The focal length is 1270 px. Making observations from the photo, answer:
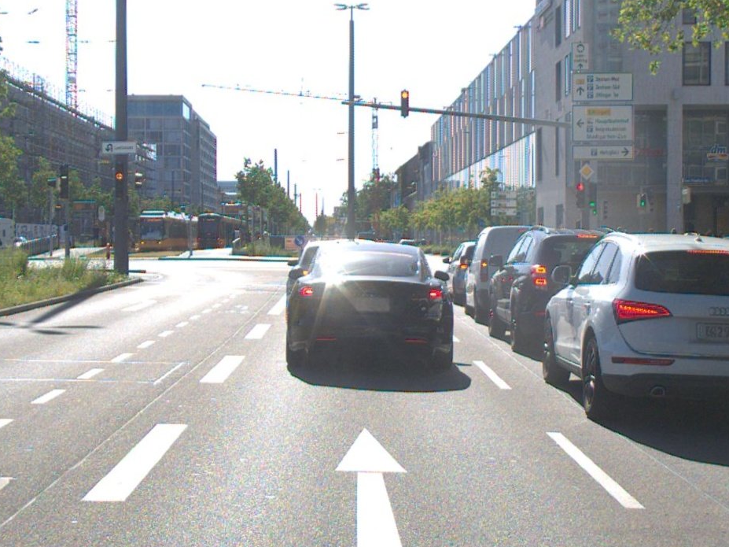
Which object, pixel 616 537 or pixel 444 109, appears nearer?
pixel 616 537

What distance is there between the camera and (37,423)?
33.2ft

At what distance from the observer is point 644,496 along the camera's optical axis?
25.3ft

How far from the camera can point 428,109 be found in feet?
138

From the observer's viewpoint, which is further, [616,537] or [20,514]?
[20,514]

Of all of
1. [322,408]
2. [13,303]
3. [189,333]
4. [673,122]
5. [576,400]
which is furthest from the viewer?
[673,122]

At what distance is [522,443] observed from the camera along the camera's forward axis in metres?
9.68

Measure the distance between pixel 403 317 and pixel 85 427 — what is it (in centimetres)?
520

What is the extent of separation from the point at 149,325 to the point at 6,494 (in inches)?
545

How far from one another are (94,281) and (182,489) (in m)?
26.4

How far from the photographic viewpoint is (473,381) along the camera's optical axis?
13.7 metres

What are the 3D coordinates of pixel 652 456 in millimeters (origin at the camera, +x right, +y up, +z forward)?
(2090, -1268, 9230)

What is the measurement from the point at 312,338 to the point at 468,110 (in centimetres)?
2877

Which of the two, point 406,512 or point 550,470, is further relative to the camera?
point 550,470

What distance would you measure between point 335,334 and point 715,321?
16.3ft

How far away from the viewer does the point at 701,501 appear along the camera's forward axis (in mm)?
7619

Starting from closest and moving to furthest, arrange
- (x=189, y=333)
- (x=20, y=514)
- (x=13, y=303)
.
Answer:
(x=20, y=514) < (x=189, y=333) < (x=13, y=303)

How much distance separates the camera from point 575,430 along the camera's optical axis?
10406mm

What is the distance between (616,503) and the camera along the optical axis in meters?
7.43

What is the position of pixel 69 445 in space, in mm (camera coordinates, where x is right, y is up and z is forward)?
(-2117, -1175, 9167)

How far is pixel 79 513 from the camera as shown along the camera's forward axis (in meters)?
6.99

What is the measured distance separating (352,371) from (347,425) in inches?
169

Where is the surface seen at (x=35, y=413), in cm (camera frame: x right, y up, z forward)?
(-274, -111, 1063)
